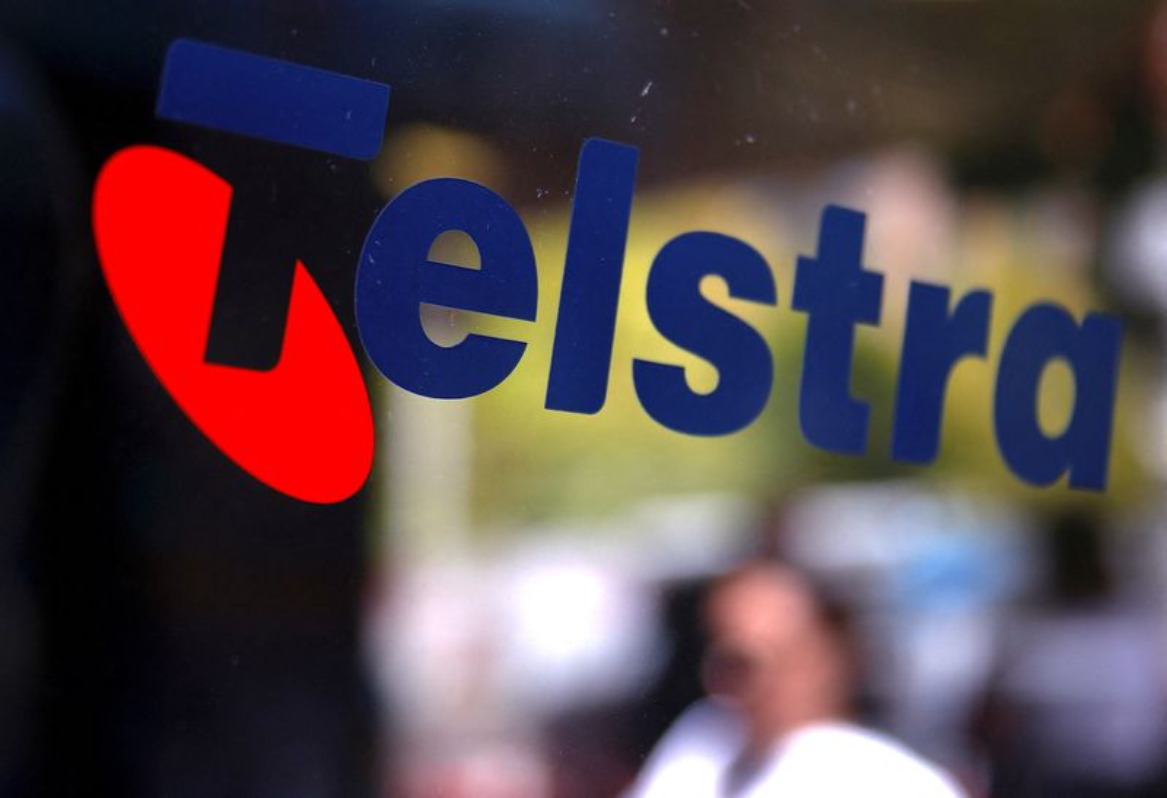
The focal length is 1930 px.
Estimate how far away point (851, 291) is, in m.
0.58
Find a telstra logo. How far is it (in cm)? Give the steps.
Pixel: (400, 273)
Endpoints: (94, 229), (1115, 390)
Span in the image = √((1115 - 94)² + (390 - 229)²) = 1034 px
True span ≈ 28.0 cm
Distance = focal length · true span / span in the image = 1930 · 28.0 / 1034 = 52.3 cm
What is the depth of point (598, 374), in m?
0.54
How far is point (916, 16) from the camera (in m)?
0.62
